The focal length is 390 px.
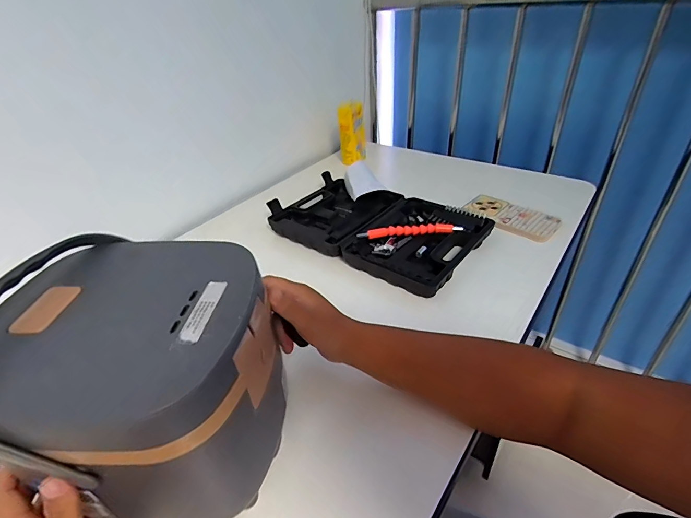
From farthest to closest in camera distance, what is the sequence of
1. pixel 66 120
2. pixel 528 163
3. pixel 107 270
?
1. pixel 528 163
2. pixel 66 120
3. pixel 107 270

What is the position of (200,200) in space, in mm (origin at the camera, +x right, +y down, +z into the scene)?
(-440, -176, 1171)

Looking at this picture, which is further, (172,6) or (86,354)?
(172,6)

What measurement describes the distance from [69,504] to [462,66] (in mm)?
1131

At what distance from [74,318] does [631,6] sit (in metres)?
0.981

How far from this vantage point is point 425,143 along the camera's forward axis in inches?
45.31

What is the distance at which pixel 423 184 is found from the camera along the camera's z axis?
115.8 cm

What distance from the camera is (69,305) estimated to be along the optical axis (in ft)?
0.956

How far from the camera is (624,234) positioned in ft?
3.975

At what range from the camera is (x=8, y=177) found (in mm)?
705

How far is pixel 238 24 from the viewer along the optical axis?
1.031 meters

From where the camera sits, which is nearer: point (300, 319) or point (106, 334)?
point (106, 334)

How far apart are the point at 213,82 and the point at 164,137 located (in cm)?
23.2

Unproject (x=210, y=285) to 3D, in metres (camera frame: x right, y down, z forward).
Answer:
(-0.104, 0.020, 0.298)

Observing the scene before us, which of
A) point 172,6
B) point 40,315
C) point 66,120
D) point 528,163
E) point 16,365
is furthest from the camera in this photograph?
point 528,163

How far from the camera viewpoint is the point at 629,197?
3.672ft

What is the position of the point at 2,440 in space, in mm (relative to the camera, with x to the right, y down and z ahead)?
(-201, 106, 227)

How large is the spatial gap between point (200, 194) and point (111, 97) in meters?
0.366

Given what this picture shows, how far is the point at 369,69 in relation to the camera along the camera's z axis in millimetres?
1100

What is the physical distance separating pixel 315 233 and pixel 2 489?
0.482m

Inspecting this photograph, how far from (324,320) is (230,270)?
0.113 meters

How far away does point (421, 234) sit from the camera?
641 mm

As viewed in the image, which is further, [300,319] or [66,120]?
[66,120]
